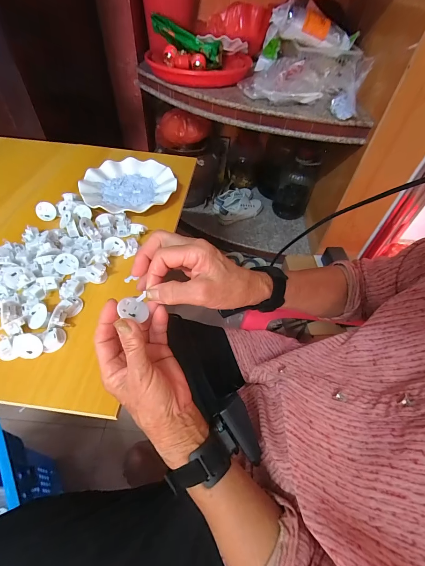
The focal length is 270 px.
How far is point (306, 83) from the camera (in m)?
0.739
